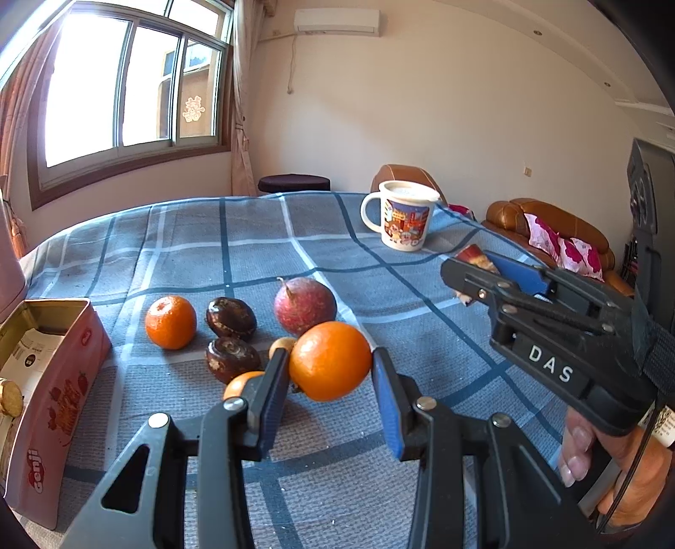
What depth does the camera see the surface at [449, 193] at? I need it in meters.
=> about 2.20 metres
the depth at the surface at [438, 111]? I need it in meters.
=> about 1.81 metres
I need to know which is nearer the camera, the surface at [326, 368] or the surface at [361, 269].
=> the surface at [326, 368]
Given the surface at [547, 233] and the surface at [236, 263], return the one closer to the camera.
=> the surface at [236, 263]
Quick one: depth of the surface at [488, 142]? I need it in meters.
=> about 1.85 metres
For the log: distance between the surface at [326, 368] and the surface at [236, 263]? I need it in meters.
=> about 0.25 metres
